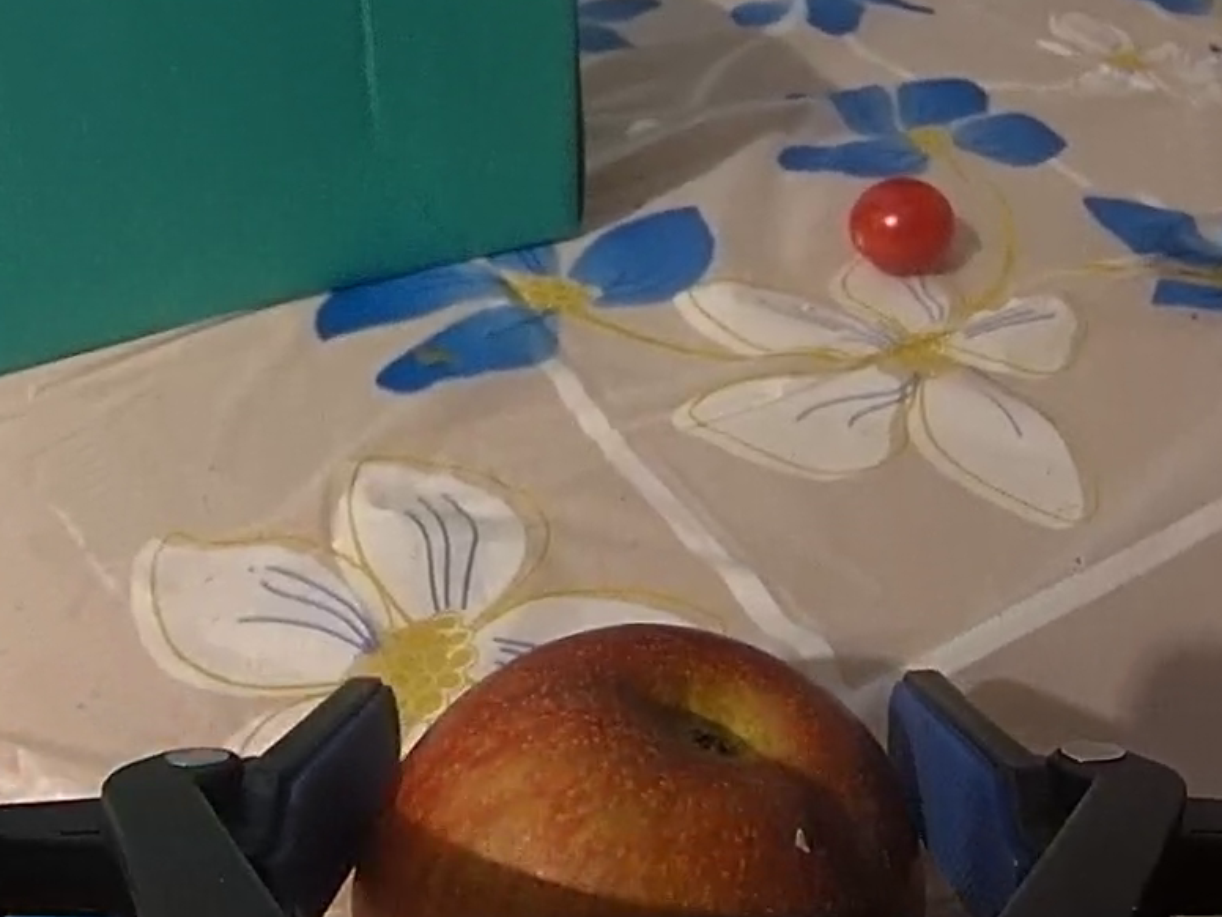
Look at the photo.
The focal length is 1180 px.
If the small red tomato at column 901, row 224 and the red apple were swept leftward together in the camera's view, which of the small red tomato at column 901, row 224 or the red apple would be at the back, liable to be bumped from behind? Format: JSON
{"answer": "the small red tomato"}

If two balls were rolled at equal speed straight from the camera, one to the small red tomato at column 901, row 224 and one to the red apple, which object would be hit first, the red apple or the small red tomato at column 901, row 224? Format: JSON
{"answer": "the red apple"}

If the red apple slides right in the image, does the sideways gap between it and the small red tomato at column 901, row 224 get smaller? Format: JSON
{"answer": "yes"}

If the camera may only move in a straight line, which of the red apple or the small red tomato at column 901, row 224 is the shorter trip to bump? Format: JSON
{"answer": "the red apple"}

